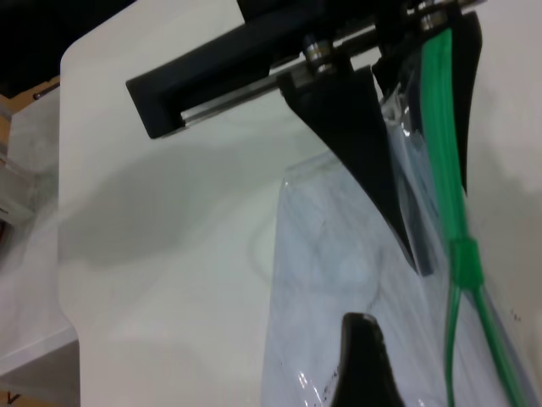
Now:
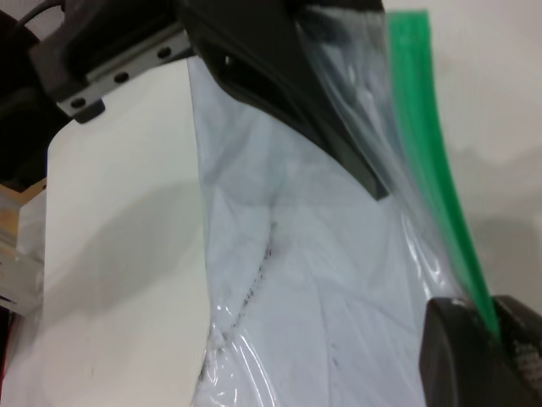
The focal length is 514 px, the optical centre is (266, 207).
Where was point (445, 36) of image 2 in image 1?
[506, 58]
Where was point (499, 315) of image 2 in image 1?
on the gripper
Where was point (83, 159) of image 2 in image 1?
[120, 111]
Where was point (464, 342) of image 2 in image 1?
on the gripper
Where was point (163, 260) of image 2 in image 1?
[202, 225]
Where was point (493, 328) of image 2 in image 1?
on the gripper
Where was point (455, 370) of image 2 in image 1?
on the gripper
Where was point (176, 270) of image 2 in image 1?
[214, 237]
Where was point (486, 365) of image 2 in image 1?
on the gripper
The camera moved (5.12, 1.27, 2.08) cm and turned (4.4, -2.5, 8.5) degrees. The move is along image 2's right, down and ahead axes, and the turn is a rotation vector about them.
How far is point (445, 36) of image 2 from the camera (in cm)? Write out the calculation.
Same point in image 1: (506, 58)
Lens distortion: small
Without the rotation = (506, 58) rotated by (-4.4, 2.5, -8.5) degrees = (506, 62)
Parallax in x = 506 - 445 = 61 px
Pixels from centre = 506 - 266 = 240 px
Depth = (focal length × move right - pixels from centre × move ahead) / parallax = (514 × 5.12 - 240 × 2.08) / 61 = (2631.68 - 499.2) / 61 = 2132.48 / 61 = 35.0 cm
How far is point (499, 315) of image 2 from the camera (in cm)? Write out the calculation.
Same point in image 1: it moves with the camera, so can't triangulate
Depth by eye ≈ 10.7 cm
